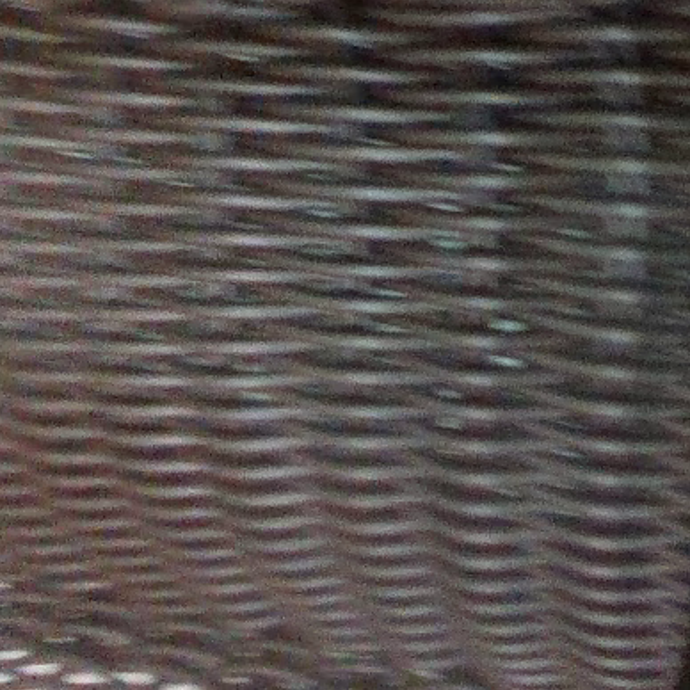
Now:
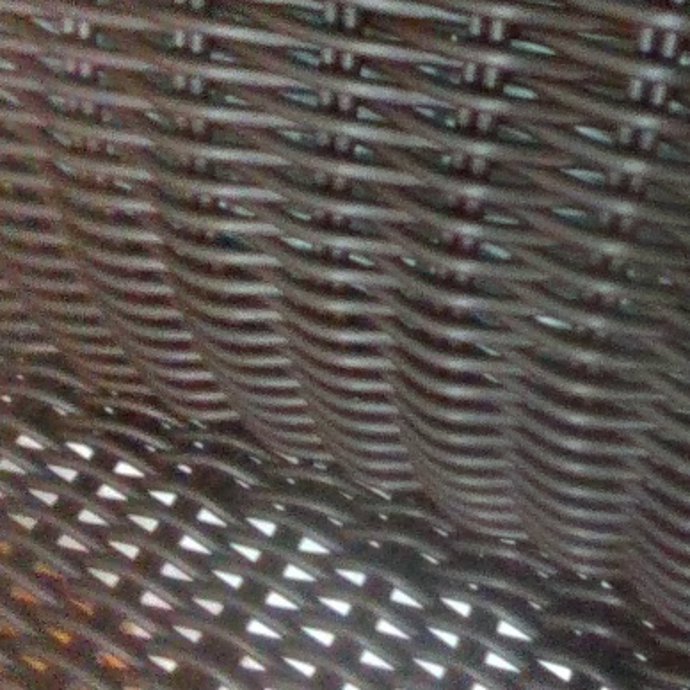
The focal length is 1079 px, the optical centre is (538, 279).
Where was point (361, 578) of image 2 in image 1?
out of view
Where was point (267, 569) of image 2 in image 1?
out of view
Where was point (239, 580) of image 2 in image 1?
out of view
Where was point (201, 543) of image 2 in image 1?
out of view
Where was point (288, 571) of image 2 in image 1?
out of view
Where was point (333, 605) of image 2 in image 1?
out of view
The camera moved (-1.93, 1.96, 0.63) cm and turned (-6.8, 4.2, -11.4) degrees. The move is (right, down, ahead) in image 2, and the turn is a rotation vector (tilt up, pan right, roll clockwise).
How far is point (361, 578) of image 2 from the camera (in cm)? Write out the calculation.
Match in image 1: out of view, so can't triangulate
Estimated depth ≈ 21.3 cm
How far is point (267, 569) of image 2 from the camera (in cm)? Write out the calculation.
Match in image 1: out of view, so can't triangulate
Estimated depth ≈ 21.7 cm
